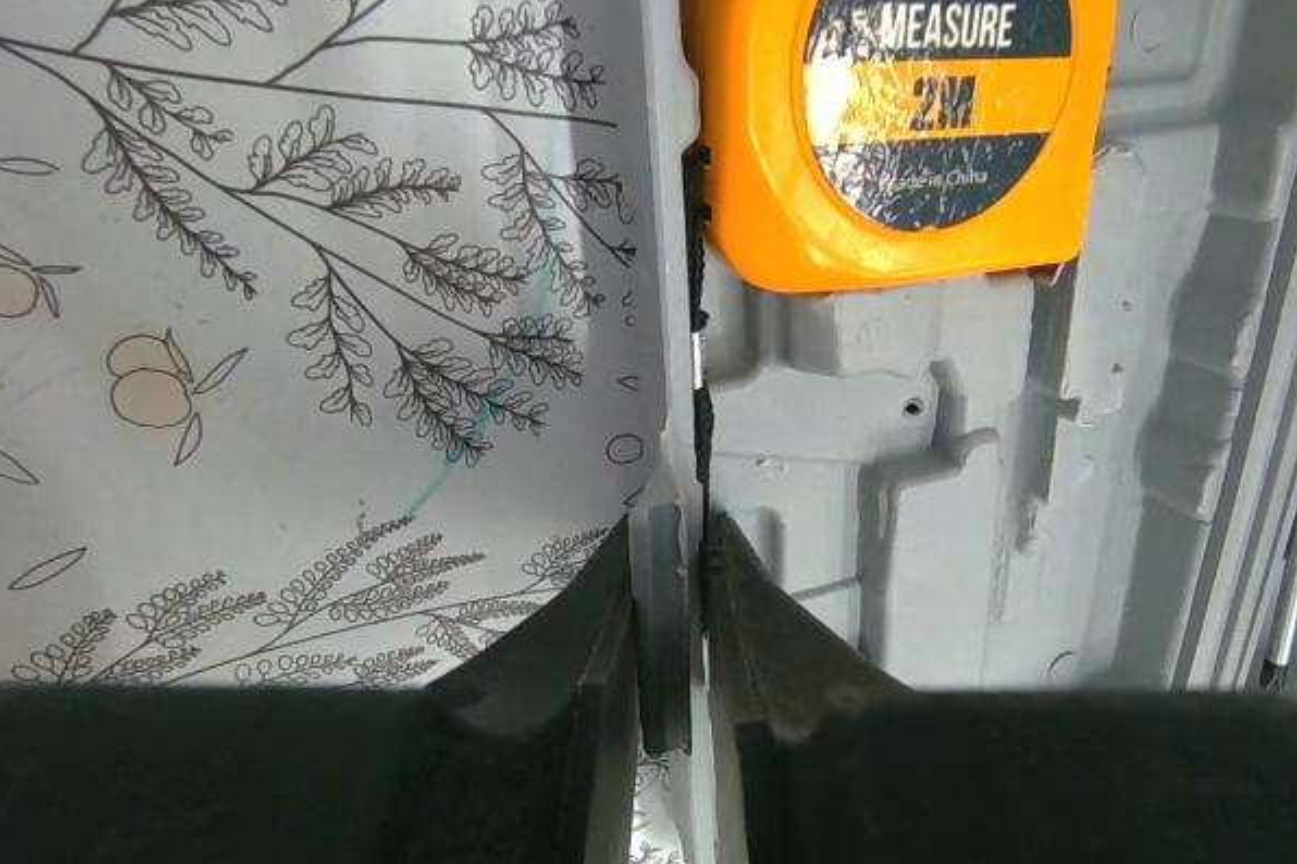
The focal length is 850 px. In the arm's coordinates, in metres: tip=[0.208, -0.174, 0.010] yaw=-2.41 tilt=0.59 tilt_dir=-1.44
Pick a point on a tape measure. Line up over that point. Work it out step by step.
Tape measure: pixel (899, 55)
Where the gripper would land: (668, 525)
Offset right in the picture: about 0.020 m
Offset up in the picture: about 0.078 m
Picture right, in the arm's axes = (cos(yaw), sin(yaw)) = (cos(-2.41), sin(-2.41)) = (-0.744, -0.668)
Picture up, in the arm's axes = (-sin(yaw), cos(yaw)) = (0.668, -0.744)
Move = offset right * picture right + offset up * picture up = 0.020 * (-0.744, -0.668) + 0.078 * (0.668, -0.744) = (0.037, -0.071) m
Goal = tip + move = (0.208, -0.174) + (0.037, -0.071) = (0.245, -0.245) m
Length of the move = sqrt(0.037^2 + (-0.071)^2) = 0.080 m
Lined up before moving (within 0.02 m)? 0.080 >= 0.02, so no
